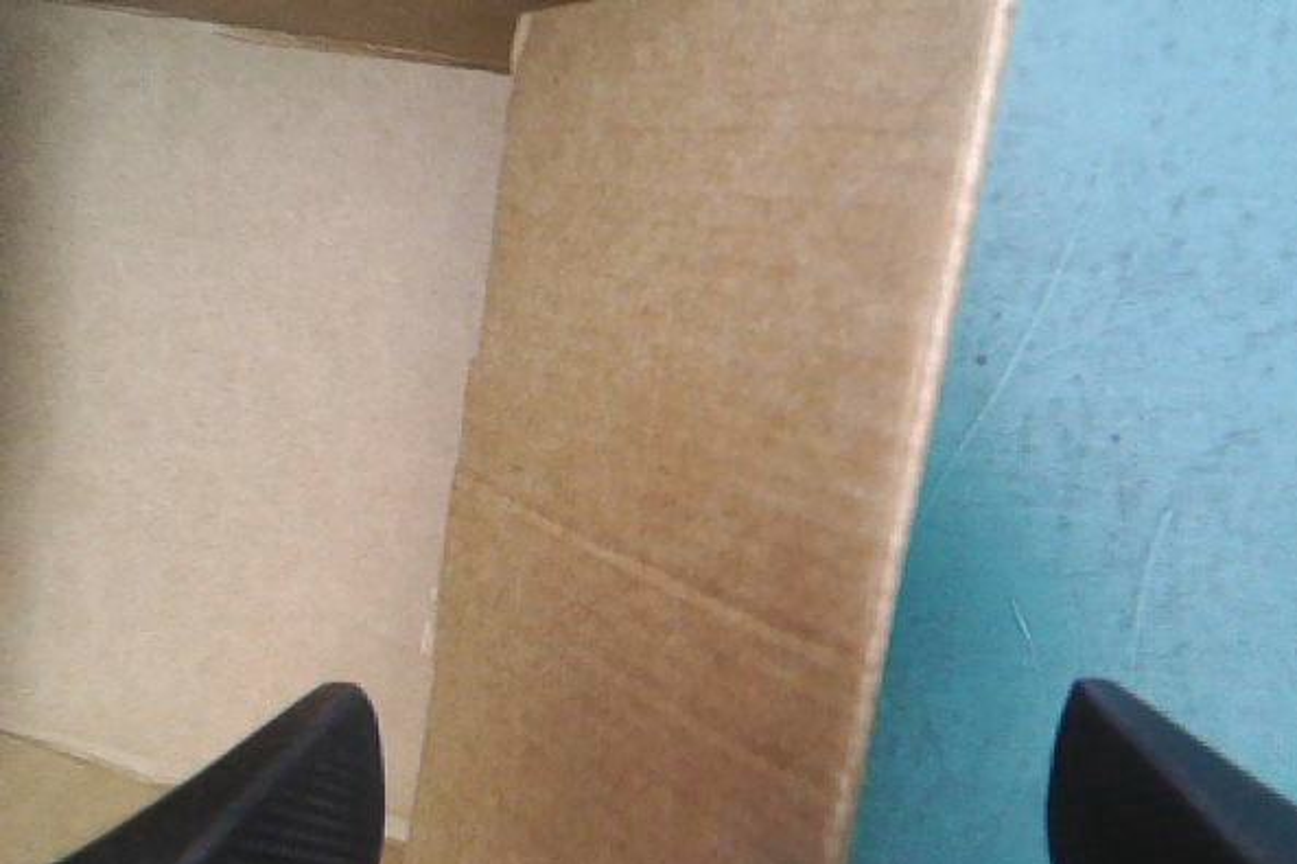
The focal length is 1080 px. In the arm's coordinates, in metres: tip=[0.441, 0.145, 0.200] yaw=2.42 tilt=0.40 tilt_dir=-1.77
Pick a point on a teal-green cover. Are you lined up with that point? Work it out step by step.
Teal-green cover: at (1182, 329)
Where the gripper would land: (737, 719)
Offset right in the image ≈ 0.074 m
Offset up in the image ≈ 0.063 m
Image right, in the arm's axes = (cos(yaw), sin(yaw)) = (cos(2.42), sin(2.42)) = (-0.751, 0.661)
Image up, in the arm's axes = (-sin(yaw), cos(yaw)) = (-0.661, -0.751)
Move = offset right × image right + offset up × image up = 0.074 × (-0.751, 0.661) + 0.063 × (-0.661, -0.751) = (-0.097, 0.002) m
New position = tip + move = (0.441, 0.145) + (-0.097, 0.002) = (0.344, 0.147) m
Length of the move = √((-0.097)² + 0.002²) = 0.097 m
Lined up (within 0.02 m)? 0.097 ≥ 0.02, so no
